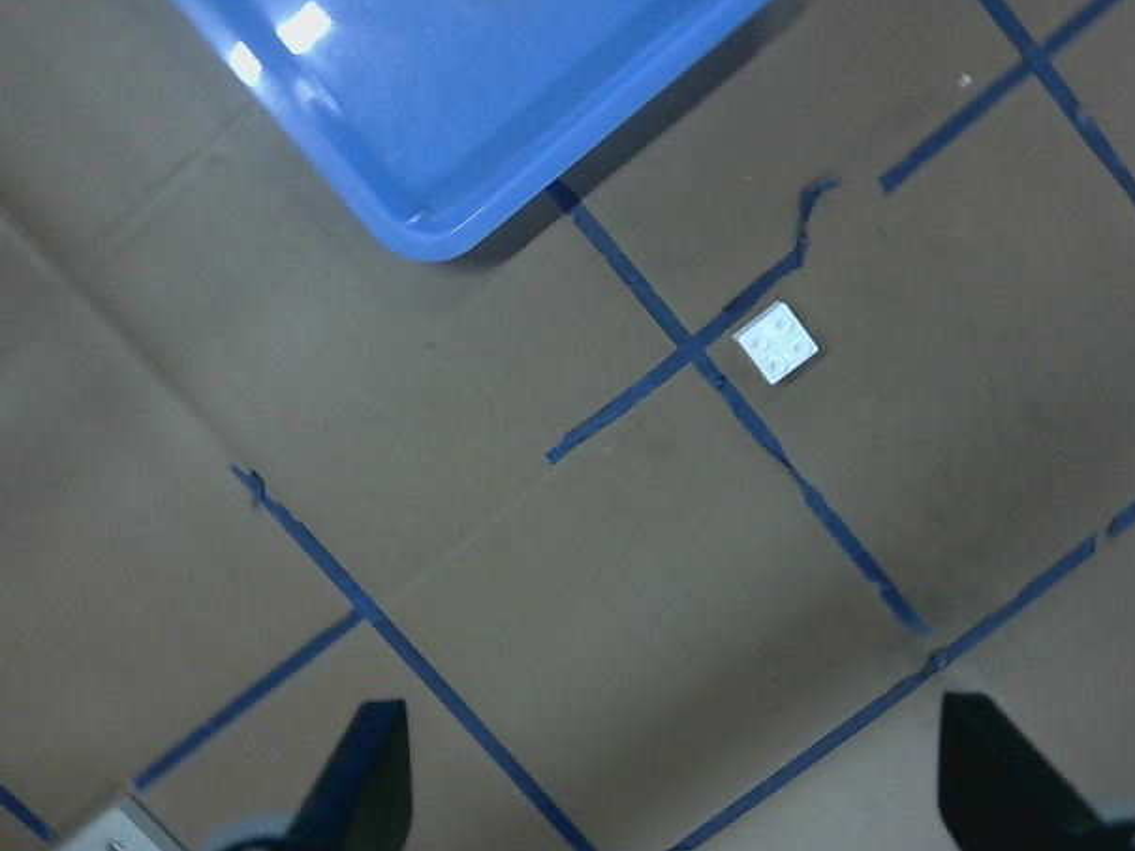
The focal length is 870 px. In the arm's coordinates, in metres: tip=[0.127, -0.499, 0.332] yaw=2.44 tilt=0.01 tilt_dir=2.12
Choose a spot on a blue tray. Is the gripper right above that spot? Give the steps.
Blue tray: pixel (440, 81)
Going straight down, the gripper lands at: (621, 446)
Offset right in the picture ≈ -0.094 m
Offset up in the picture ≈ 0.199 m
Picture right, in the arm's axes = (cos(yaw), sin(yaw)) = (cos(2.44), sin(2.44)) = (-0.764, 0.645)
Picture up, in the arm's axes = (-sin(yaw), cos(yaw)) = (-0.645, -0.764)
Move = offset right · picture right + offset up · picture up = -0.094 · (-0.764, 0.645) + 0.199 · (-0.645, -0.764) = (-0.057, -0.213) m
Goal = tip + move = (0.127, -0.499) + (-0.057, -0.213) = (0.070, -0.712) m
Length of the move = √((-0.057)² + (-0.213)²) = 0.220 m
Lined up (within 0.02 m)? 0.220 ≥ 0.02, so no
